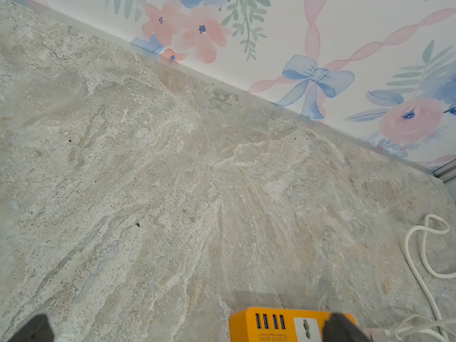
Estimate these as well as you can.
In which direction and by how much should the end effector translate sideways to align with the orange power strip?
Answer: Right 87 millimeters
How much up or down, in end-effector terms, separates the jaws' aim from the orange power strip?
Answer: Down 215 millimeters
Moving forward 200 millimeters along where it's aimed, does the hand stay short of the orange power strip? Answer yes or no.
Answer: No
